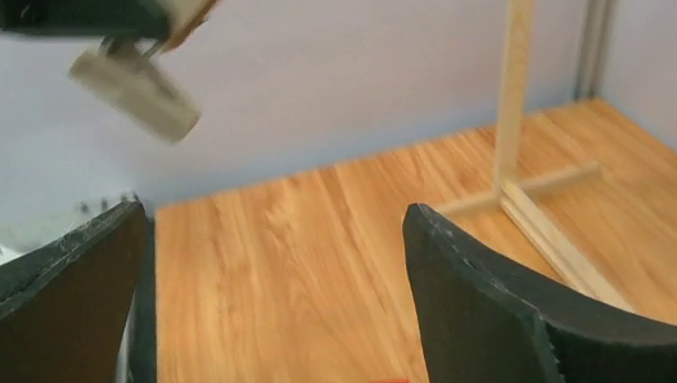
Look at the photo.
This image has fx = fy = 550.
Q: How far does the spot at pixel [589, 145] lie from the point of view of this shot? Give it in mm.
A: Around 793 mm.
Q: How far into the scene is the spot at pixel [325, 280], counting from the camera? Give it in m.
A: Around 0.656 m.
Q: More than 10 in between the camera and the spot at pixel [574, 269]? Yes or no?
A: Yes.
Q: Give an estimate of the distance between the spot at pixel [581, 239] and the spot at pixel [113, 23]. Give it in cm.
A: Around 60.2 cm.
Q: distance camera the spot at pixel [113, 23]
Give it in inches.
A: Around 8.1 in.
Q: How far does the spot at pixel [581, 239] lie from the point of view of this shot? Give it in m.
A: Around 0.667 m.
